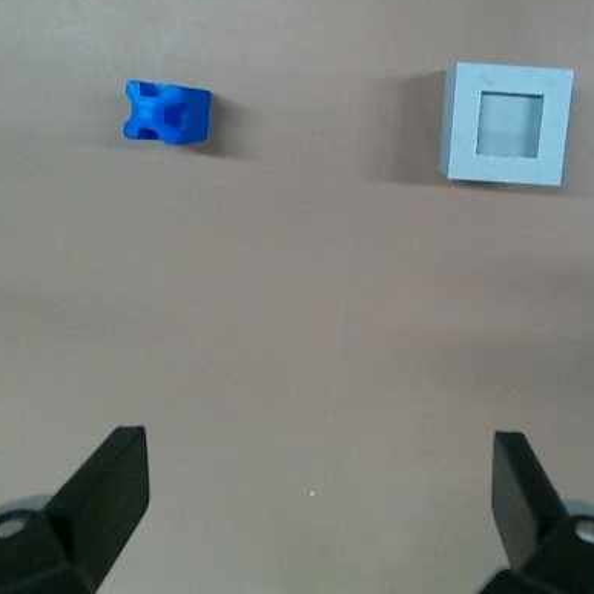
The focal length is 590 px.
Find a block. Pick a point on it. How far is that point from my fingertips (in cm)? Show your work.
Where the fingertips would meet: at (330, 430), depth ≈ 15.5 cm
Block: at (505, 114), depth ≈ 47.0 cm
Ahead = object depth - fingertip depth = 47.0 - 15.5 = 31.5 cm
Right of the fingertips ≈ 11.9 cm
Down from the fingertips ≈ -14.3 cm
Straight-line distance = sqrt(ahead^2 + right^2 + down^2) = sqrt(31.5^2 + 11.9^2 + (-14.3)^2) = 36.6 cm
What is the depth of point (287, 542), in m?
0.62
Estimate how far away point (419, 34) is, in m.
0.53
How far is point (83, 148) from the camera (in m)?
0.55
